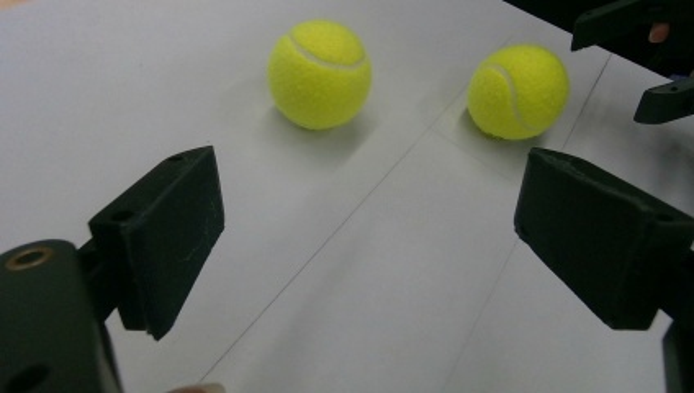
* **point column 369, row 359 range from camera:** 6.8 inches
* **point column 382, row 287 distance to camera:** 7.7 inches
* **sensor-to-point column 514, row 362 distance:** 7.3 inches
